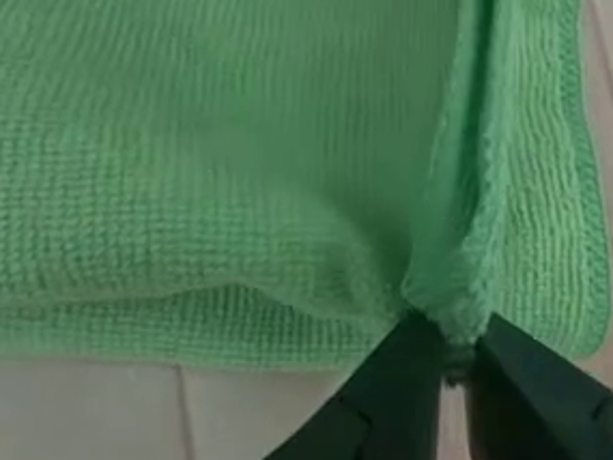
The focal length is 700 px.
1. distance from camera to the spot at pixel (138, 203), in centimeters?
I'd estimate 13.3 centimeters.
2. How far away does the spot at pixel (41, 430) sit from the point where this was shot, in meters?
0.141 meters.
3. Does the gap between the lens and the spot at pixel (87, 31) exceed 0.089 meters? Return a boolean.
True
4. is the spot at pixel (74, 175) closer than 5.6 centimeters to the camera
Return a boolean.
False
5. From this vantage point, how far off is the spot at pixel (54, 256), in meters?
0.129 meters, roughly.
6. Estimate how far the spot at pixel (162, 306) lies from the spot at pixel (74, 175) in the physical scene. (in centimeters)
That's roughly 3.0 centimeters.
